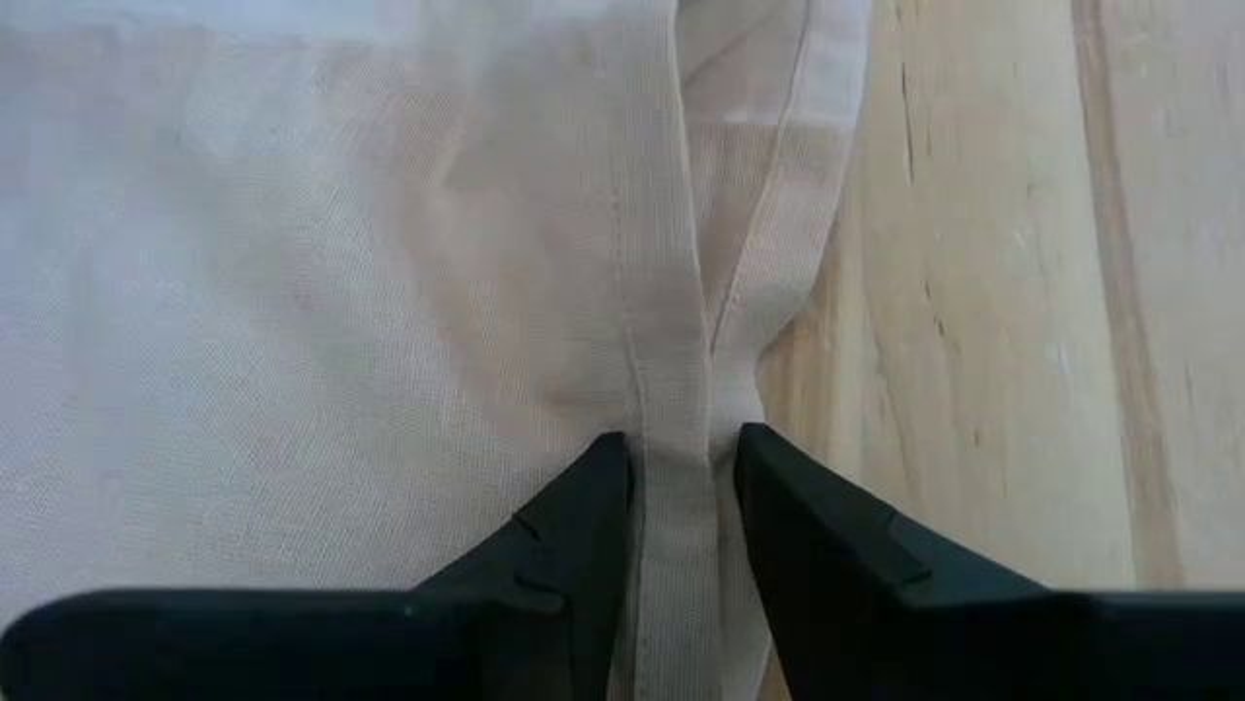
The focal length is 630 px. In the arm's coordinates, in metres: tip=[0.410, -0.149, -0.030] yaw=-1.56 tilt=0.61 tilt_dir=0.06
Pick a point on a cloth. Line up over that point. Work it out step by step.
Cloth: at (413, 232)
Going straight down, the gripper lands at: (685, 467)
Offset right in the picture ≈ -0.050 m
Offset up in the picture ≈ 0.044 m
Picture right, in the arm's axes = (cos(yaw), sin(yaw)) = (cos(-1.56), sin(-1.56)) = (0.011, -1.000)
Picture up, in the arm's axes = (-sin(yaw), cos(yaw)) = (1.000, 0.011)
Move = offset right × picture right + offset up × picture up = -0.050 × (0.011, -1.000) + 0.044 × (1.000, 0.011) = (0.043, 0.050) m
New position = tip + move = (0.410, -0.149) + (0.043, 0.050) = (0.453, -0.099) m
Length of the move = √(0.043² + 0.050²) = 0.066 m
Lined up before the move (within 0.02 m)? 0.066 ≥ 0.02, so no
